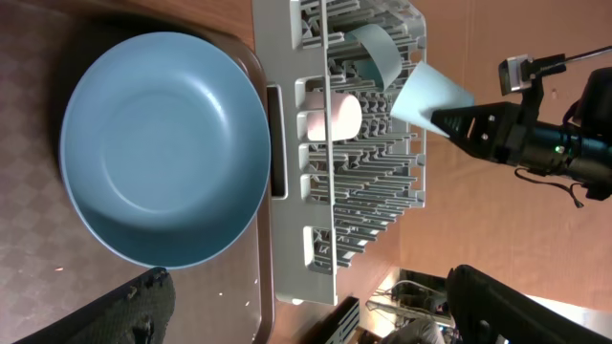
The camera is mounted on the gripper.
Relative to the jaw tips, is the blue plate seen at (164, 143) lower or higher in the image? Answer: higher
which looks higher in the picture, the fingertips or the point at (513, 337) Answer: the fingertips
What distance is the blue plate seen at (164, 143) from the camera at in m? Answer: 0.300
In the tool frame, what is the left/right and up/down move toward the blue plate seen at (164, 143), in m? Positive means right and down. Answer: [-0.139, 0.035]
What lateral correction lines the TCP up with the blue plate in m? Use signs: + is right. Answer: -0.139
